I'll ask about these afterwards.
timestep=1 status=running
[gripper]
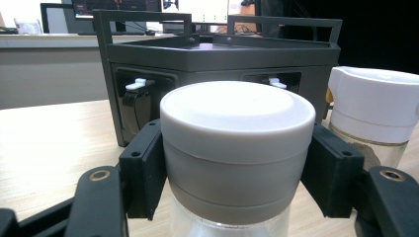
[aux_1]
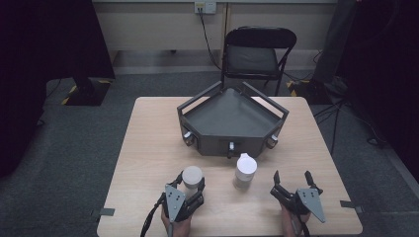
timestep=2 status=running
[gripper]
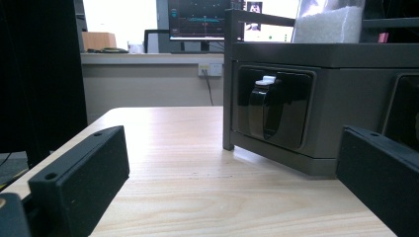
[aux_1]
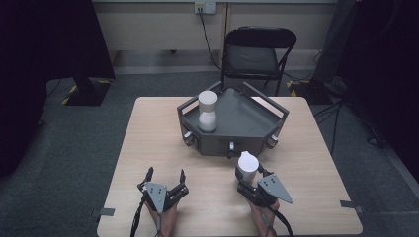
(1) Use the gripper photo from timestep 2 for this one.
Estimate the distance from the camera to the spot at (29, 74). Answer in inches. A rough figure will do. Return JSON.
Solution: {"estimate_in": 46}
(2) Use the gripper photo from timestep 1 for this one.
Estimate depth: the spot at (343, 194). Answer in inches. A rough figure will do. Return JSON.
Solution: {"estimate_in": 3}
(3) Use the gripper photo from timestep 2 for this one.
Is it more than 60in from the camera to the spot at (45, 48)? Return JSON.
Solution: {"estimate": false}
